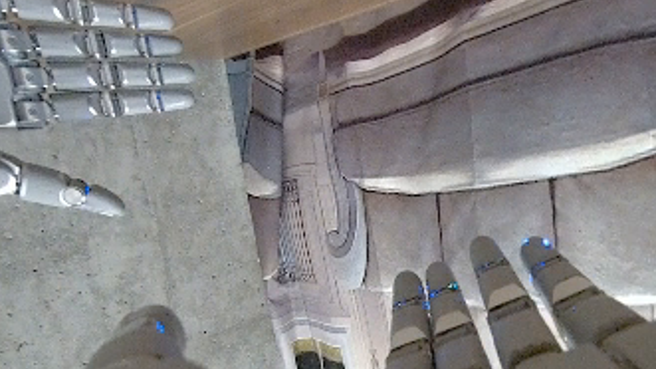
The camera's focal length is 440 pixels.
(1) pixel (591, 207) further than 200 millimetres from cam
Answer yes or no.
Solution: yes
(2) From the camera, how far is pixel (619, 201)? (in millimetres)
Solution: The camera is 456 millimetres from pixel (619, 201).
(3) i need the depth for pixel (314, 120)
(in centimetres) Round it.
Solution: 78 centimetres from the camera.
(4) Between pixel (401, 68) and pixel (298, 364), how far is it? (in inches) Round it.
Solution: The distance is about 24 inches.
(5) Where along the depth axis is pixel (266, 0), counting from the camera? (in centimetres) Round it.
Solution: Approximately 60 centimetres.
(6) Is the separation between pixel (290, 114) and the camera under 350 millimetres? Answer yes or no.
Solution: no
